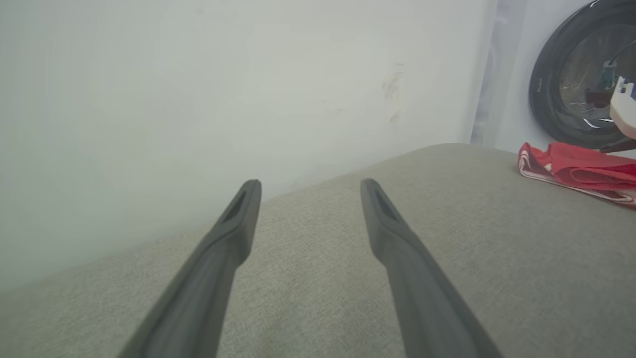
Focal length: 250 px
(1) Are the camera and the point at x=533, y=295 separated by more than 10 centimetres?
Solution: yes
(2) What distance is there between the point at x=499, y=164 and the jersey garment located at x=583, y=172 (centimeters)? No need to be exact. Digits only.
Solution: 12
(3) Does the point at x=591, y=234 fall at a range of less than 40 centimetres from the camera?
Solution: yes
(4) Which lies at the greater depth: the point at x=553, y=311 or the jersey garment located at x=583, y=172?
Solution: jersey garment located at x=583, y=172
(5) Work out how far the point at x=176, y=57 is from the camera's viewpoint. (in centimeters) No need to be exact. Digits only.
Solution: 39
(6) Need the closer of the point at x=499, y=164 and the point at x=143, y=290 to the camera.
Solution: point at x=143, y=290
(7) Depth to the point at x=225, y=249, please. (in centimeters) No need to be exact. Digits only.
Solution: 8
